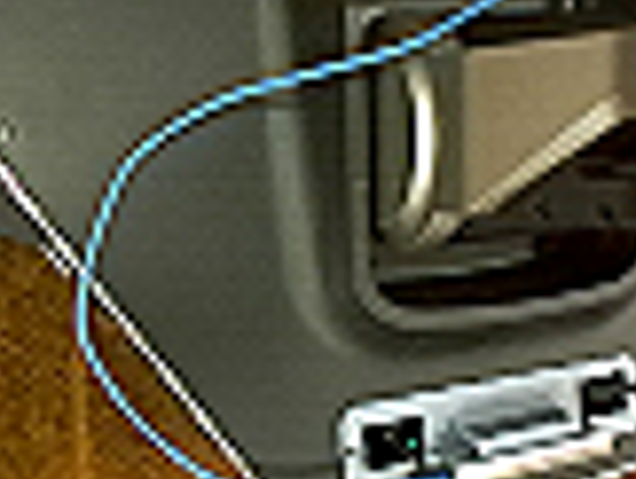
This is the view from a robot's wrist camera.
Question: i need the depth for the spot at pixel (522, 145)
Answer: 11.6 inches

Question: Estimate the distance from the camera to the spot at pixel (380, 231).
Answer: 15.1 inches

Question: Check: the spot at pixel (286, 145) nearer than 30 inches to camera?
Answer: yes

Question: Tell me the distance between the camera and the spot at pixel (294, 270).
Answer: 15.4 inches

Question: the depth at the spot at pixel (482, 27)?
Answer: 14.4 inches

